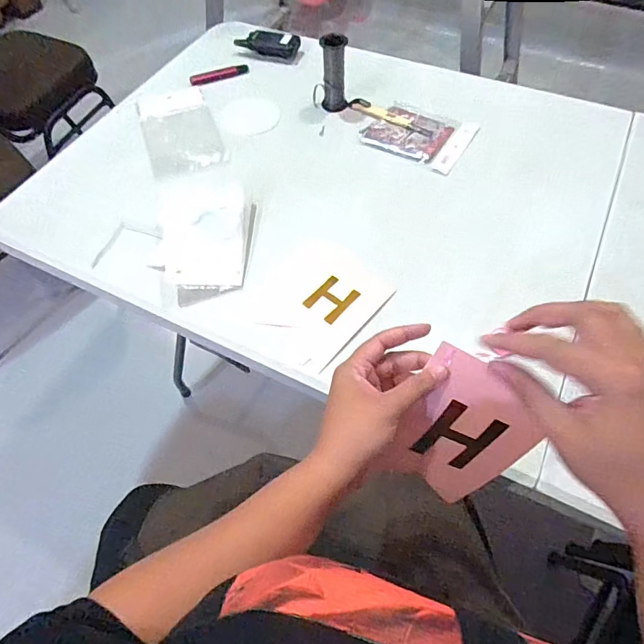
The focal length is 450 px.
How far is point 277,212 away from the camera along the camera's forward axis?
72.8cm

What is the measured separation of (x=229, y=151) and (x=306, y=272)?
12.05 inches

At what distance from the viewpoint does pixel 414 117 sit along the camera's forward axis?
2.745 feet

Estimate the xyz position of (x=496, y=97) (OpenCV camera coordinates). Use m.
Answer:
(0.335, -0.432, 0.865)

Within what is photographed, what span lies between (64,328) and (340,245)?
1186mm

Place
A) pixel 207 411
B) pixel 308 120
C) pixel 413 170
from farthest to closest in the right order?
pixel 207 411 > pixel 308 120 > pixel 413 170

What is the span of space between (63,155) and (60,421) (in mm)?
894

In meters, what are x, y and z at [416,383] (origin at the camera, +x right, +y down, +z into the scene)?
(0.070, 0.046, 0.336)

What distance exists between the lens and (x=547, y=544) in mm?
487

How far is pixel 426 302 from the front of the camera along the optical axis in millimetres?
625

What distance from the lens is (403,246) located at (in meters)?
0.69

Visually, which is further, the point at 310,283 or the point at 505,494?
the point at 310,283

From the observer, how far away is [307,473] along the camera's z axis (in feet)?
1.05

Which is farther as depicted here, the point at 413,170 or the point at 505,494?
the point at 413,170

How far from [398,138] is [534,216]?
0.909 ft

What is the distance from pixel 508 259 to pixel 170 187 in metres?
0.55

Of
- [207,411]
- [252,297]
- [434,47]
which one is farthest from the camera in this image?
[434,47]

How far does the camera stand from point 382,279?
64.8 cm

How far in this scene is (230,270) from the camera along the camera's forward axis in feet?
2.15

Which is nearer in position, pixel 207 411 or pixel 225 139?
pixel 225 139

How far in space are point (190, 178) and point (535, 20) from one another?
85.79 inches

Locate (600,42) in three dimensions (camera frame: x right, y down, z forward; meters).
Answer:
(1.279, -1.283, 2.071)

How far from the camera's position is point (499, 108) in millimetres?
846
